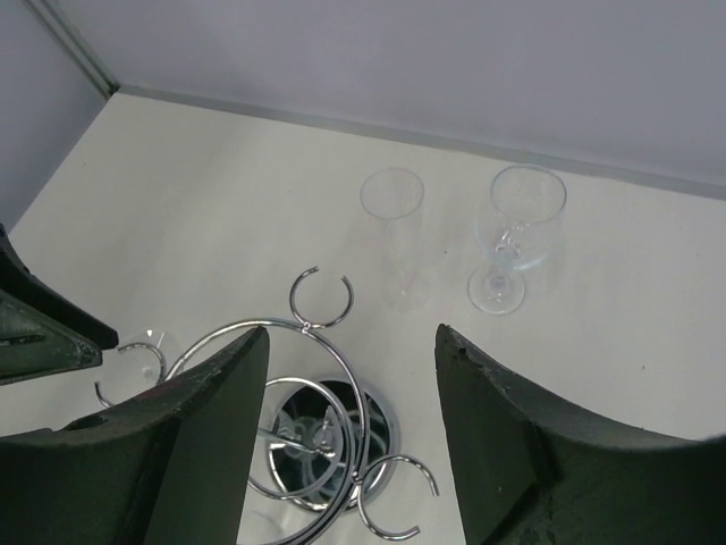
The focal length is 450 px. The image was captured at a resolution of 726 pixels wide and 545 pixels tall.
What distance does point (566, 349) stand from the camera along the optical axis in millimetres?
505

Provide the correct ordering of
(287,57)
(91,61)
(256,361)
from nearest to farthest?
(256,361) → (287,57) → (91,61)

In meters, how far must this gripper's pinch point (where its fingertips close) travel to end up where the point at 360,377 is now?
0.385

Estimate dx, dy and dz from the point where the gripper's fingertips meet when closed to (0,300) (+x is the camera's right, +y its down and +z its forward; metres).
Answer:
(-0.208, -0.006, 0.107)

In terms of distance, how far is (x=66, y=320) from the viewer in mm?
309

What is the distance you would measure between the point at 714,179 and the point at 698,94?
14.1 centimetres

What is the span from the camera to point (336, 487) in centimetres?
45.7

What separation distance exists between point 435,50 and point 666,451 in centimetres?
59.3

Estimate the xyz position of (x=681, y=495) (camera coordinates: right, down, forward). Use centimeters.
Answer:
(3.0, 2.1, 4.2)

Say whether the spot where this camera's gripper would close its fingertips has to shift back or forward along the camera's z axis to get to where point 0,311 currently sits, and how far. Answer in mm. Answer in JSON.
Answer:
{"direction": "forward", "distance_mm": 107}

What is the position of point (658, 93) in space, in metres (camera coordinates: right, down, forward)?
(0.338, -0.209, 0.503)

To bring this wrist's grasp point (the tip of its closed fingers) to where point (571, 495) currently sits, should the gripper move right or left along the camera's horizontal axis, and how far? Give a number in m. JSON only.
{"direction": "right", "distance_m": 0.031}

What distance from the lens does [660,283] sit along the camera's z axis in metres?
0.523

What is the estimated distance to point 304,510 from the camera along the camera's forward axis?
1.503 ft

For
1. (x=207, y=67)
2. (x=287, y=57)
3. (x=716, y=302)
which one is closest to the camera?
(x=716, y=302)

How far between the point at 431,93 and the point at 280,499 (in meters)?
0.540

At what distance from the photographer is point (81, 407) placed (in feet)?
1.800

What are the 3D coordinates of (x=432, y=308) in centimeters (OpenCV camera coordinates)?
(8.6, 3.9, 54.7)

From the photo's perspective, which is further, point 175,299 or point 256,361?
point 175,299

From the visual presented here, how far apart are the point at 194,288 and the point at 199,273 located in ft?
0.079

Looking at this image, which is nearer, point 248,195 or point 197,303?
point 197,303

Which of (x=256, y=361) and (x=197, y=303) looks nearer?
(x=256, y=361)

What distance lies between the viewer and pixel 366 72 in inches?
24.26

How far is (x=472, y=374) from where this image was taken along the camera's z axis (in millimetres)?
104

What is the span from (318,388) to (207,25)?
54.0 cm

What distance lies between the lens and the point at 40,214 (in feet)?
2.300

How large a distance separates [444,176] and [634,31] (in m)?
0.267
